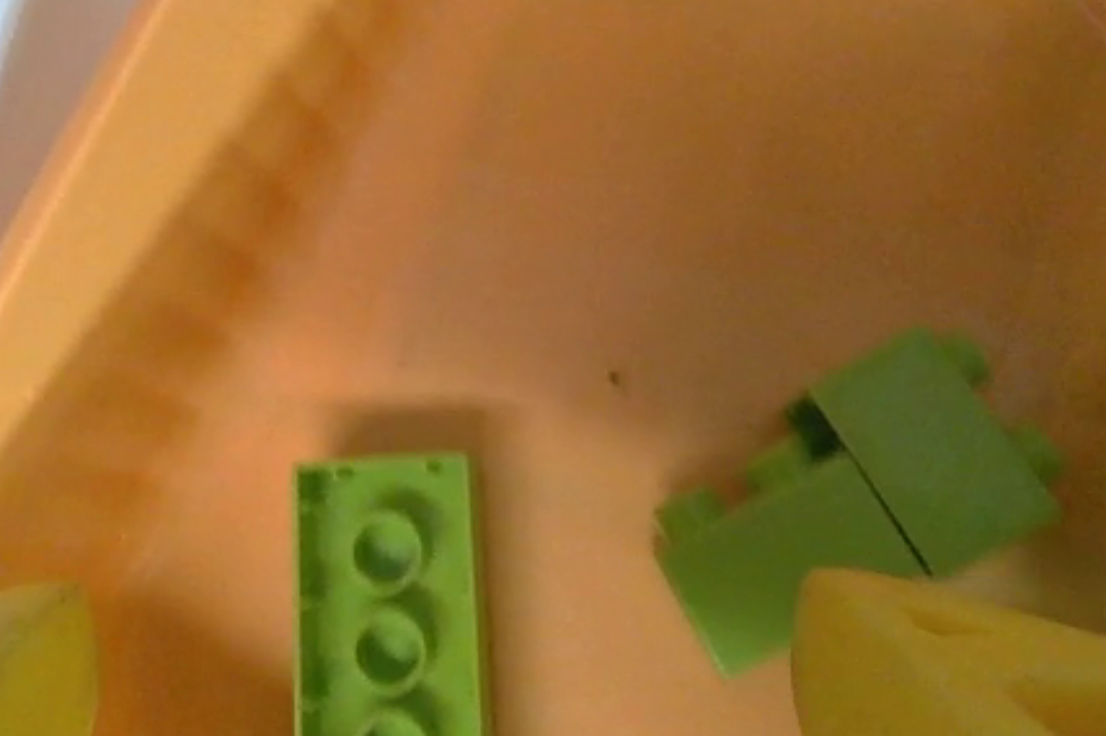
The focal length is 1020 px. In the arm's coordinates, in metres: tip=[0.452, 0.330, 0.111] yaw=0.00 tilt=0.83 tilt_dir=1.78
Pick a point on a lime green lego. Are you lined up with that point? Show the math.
Lime green lego: at (391, 654)
Going straight down, the gripper lands at: (552, 628)
Error right in the image ≈ -0.026 m
Error up in the image ≈ -0.004 m
Image right, in the arm's axes = (cos(yaw), sin(yaw)) = (cos(0.00), sin(0.00)) = (1.000, 0.000)
Image up, in the arm's axes = (-sin(yaw), cos(yaw)) = (0.000, 1.000)
Move = error right * image right + error up * image up = -0.026 * (1.000, 0.000) + (-0.004) * (0.000, 1.000) = (-0.026, -0.004) m
New position = tip + move = (0.452, 0.330) + (-0.026, -0.004) = (0.426, 0.326) m
Distance to move = sqrt((-0.026)^2 + (-0.004)^2) = 0.026 m
Lined up (within 0.02 m)? 0.026 >= 0.02, so no
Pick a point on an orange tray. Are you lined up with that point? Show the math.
Orange tray: at (624, 14)
Going straight down, the gripper lands at: (552, 628)
Error right in the image ≈ 0.021 m
Error up in the image ≈ 0.116 m
Image right, in the arm's axes = (cos(yaw), sin(yaw)) = (cos(0.00), sin(0.00)) = (1.000, 0.000)
Image up, in the arm's axes = (-sin(yaw), cos(yaw)) = (0.000, 1.000)
Move = error right * image right + error up * image up = 0.021 * (1.000, 0.000) + 0.116 * (0.000, 1.000) = (0.021, 0.116) m
New position = tip + move = (0.452, 0.330) + (0.021, 0.116) = (0.473, 0.446) m
Distance to move = sqrt(0.021^2 + 0.116^2) = 0.118 m
Lined up (within 0.02 m)? 0.118 >= 0.02, so no
